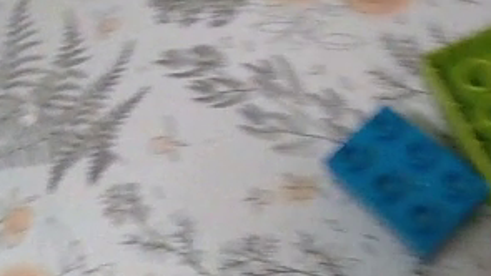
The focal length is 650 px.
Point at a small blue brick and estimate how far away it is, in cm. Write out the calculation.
Position in the image: (406, 177)
Endpoints: (357, 131), (460, 224)
Size in the image = √((460 - 357)² + (224 - 131)²) = 139 px
True size ≈ 4.7 cm
Depth = focal length · true size / size in the image = 650 · 4.7 / 139 = 22.0 cm
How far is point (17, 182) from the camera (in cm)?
28.2
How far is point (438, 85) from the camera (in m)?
0.231
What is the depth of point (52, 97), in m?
0.299
